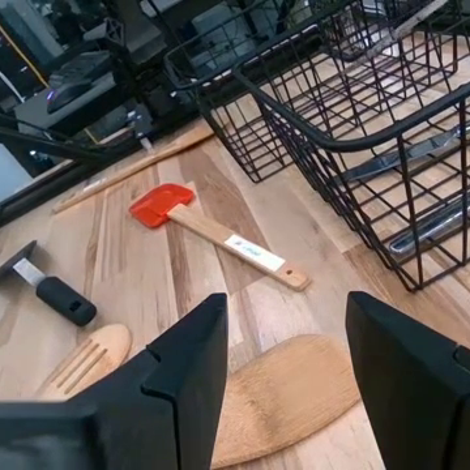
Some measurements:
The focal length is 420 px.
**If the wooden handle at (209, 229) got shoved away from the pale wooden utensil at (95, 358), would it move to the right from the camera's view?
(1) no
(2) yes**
(2) yes

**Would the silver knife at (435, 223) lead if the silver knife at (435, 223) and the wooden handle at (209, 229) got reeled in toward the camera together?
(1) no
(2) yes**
(2) yes

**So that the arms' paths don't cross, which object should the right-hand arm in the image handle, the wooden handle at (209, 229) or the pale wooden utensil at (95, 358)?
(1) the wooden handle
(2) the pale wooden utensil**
(1) the wooden handle

